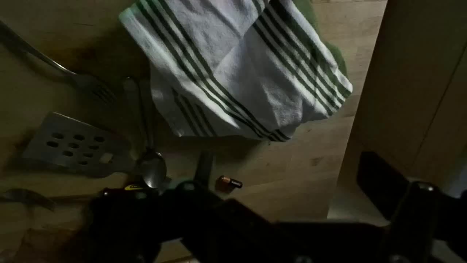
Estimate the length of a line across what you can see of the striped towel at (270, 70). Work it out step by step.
True span ≈ 28.4 cm
Edges: (151, 70), (345, 70)
Span in the image = 345 - 151 = 194 px
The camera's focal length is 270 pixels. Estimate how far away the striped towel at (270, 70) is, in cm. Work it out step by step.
Depth = focal length · true span / span in the image = 270 · 28.4 / 194 = 39.5 cm
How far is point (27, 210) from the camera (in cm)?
45.7
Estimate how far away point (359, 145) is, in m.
1.071
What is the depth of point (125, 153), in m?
0.447
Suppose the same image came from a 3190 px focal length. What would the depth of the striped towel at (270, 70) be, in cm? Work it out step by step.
Depth = focal length · true span / span in the image = 3190 · 28.4 / 194 = 467.0 cm
